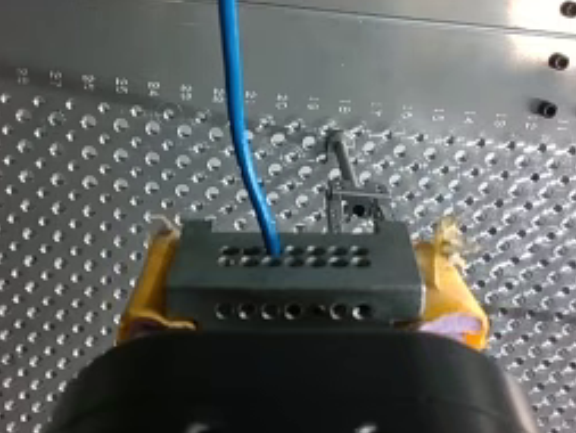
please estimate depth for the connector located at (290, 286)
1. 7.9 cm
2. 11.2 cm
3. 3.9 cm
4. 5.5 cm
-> 2. 11.2 cm
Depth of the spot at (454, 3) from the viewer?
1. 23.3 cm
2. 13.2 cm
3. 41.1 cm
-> 3. 41.1 cm
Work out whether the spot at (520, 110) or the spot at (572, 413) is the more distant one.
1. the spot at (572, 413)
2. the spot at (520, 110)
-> 1. the spot at (572, 413)
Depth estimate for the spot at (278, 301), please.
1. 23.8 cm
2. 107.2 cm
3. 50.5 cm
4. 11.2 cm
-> 4. 11.2 cm
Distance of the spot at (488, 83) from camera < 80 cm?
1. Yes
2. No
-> 1. Yes
